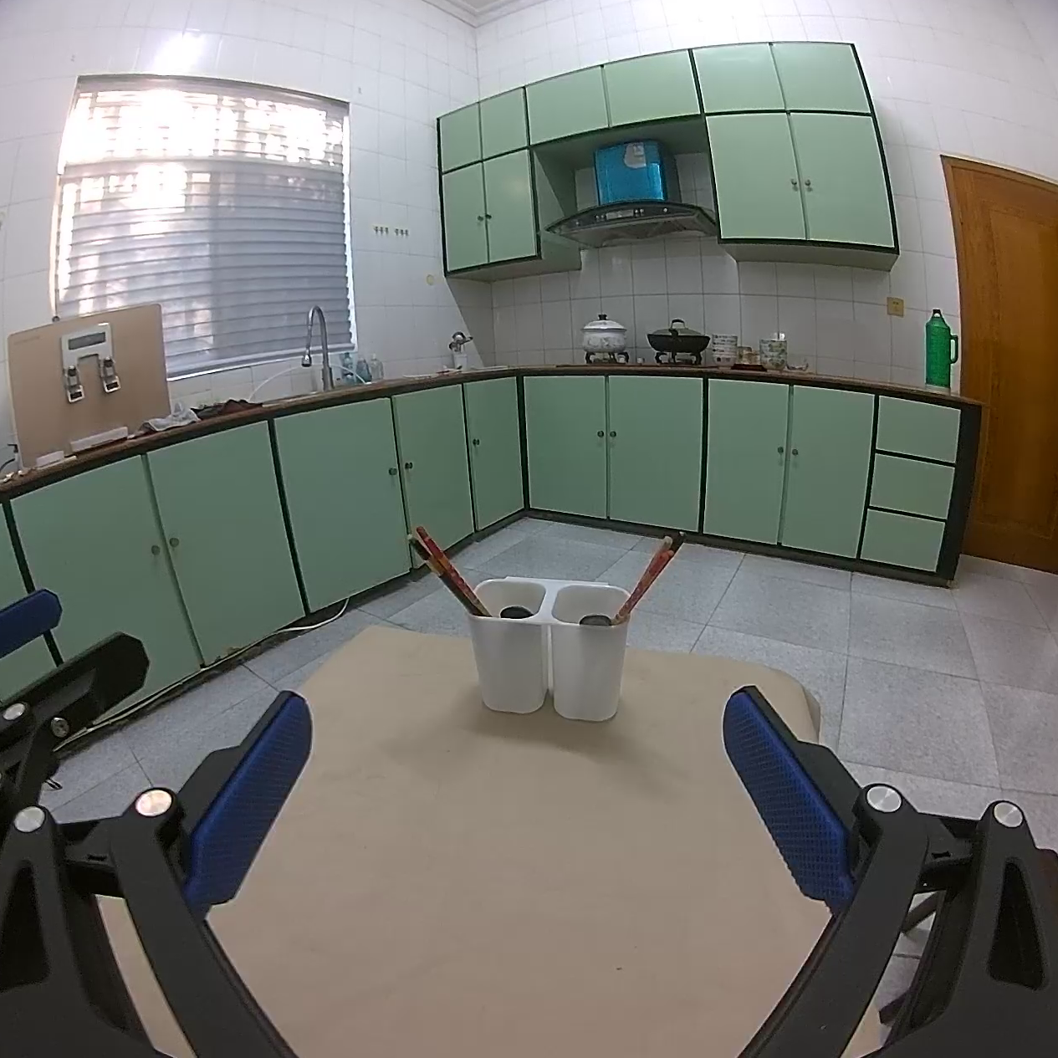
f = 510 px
The white two-part utensil holder near (542, 653) is approximately 14.3cm in width.
The camera is separated from the white two-part utensil holder near (542, 653) by 47.6cm.
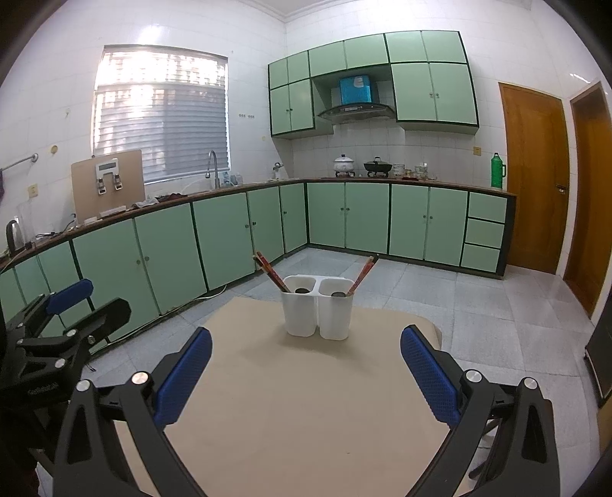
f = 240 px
The camera is separated from the white two-part utensil holder near (315, 307) by 47.3cm.
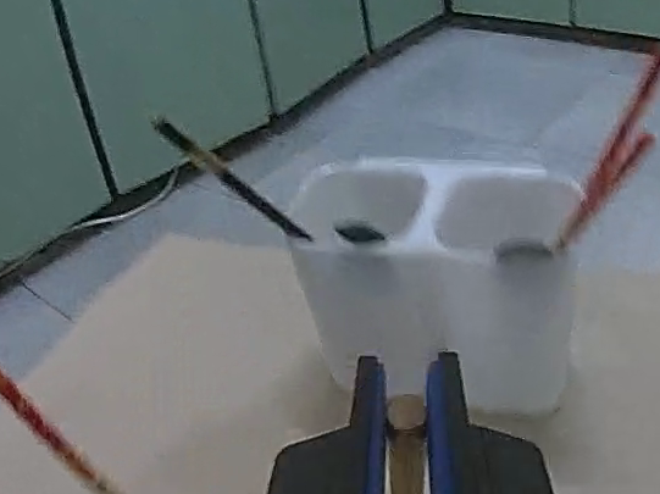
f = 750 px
The camera is separated from the white two-compartment utensil holder by 36.6cm.
